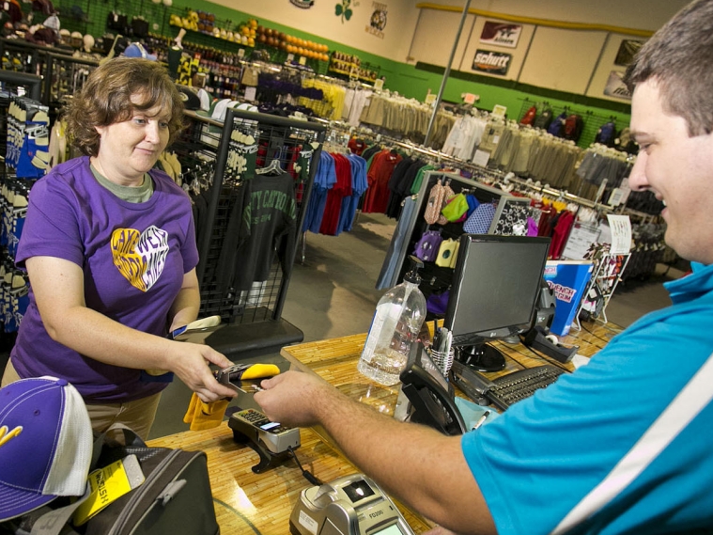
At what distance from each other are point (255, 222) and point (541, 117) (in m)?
9.82

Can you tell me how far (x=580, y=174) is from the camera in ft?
28.4

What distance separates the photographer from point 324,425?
0.93m

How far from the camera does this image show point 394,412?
1.70 metres

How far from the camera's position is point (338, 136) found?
6543 mm

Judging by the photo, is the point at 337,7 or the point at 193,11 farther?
the point at 337,7

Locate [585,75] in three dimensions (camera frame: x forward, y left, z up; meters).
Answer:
(11.08, -5.07, 4.24)

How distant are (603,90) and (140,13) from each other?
30.4 feet

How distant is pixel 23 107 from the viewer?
294 centimetres

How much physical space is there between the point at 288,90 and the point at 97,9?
10.9 ft

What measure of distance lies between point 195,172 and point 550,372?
260cm

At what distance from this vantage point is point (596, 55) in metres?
10.9

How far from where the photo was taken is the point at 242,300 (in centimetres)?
400

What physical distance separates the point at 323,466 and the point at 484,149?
30.3 ft

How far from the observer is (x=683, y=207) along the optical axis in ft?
2.21

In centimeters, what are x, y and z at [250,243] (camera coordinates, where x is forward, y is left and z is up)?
(362, 71, 16)

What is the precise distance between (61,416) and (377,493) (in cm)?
65

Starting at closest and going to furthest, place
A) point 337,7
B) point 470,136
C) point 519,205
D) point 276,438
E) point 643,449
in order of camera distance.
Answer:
1. point 643,449
2. point 276,438
3. point 519,205
4. point 470,136
5. point 337,7

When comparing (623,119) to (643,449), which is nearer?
(643,449)

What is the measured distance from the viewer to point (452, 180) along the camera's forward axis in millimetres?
4576

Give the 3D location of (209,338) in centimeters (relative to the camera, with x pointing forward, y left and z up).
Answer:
(355, 96, -47)

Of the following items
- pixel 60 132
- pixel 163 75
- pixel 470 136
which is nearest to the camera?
pixel 163 75

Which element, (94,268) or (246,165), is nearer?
(94,268)
